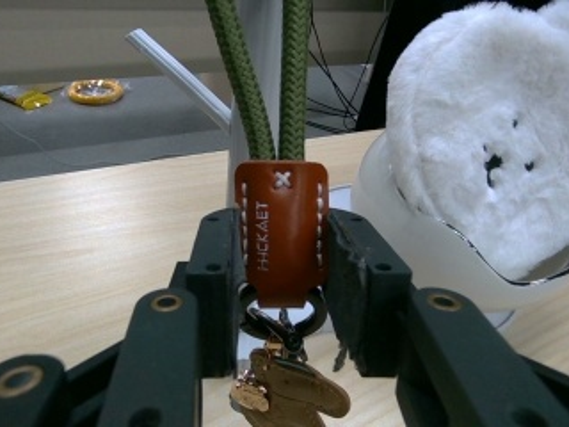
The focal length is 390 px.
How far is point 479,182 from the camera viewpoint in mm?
205

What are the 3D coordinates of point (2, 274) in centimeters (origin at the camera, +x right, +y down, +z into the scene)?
(-18.7, 4.1, 23.8)

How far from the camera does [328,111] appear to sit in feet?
6.611

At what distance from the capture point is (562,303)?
0.991ft

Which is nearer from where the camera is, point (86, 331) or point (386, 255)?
point (386, 255)

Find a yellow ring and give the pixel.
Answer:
(95,89)

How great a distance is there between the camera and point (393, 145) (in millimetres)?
200

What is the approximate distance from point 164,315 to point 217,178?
307 millimetres

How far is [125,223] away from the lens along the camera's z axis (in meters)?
0.297

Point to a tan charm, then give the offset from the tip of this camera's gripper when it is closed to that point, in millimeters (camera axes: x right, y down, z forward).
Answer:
[287, 388], offset (1, 36, -18)

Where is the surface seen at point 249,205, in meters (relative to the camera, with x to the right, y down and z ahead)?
(-0.009, -0.002, 0.100)

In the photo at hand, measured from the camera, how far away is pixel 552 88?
0.215 m

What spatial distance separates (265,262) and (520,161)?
0.600 ft

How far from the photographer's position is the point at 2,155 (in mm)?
1415

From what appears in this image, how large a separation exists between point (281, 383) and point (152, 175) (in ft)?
0.981

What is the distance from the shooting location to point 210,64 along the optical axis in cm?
146.1

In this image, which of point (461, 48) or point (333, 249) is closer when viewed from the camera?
point (333, 249)

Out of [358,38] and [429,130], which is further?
[358,38]

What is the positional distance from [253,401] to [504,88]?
19.9 centimetres
